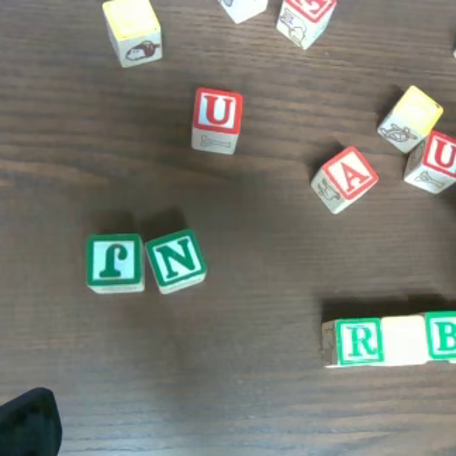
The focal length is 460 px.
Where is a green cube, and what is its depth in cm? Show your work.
Position in the image: (114, 261)
Edges: (86, 265), (142, 262)
Span in pixels = √((142 − 86)² + (265 − 262)²) = 56 px
True span ≈ 3.1 cm
Distance from the camera = focal length × true span ÷ span in pixels = 460 × 3.1 ÷ 56 = 25.5 cm
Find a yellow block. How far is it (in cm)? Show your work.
Position in the image: (418, 110)
Edges: (402, 98), (435, 123)
Span in pixels = √((435 − 402)² + (123 − 98)²) = 41 px
True span ≈ 2.9 cm
Distance from the camera = focal length × true span ÷ span in pixels = 460 × 2.9 ÷ 41 = 32.5 cm
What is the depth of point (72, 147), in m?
0.302
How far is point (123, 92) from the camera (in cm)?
31.7
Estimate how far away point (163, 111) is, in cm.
31.9
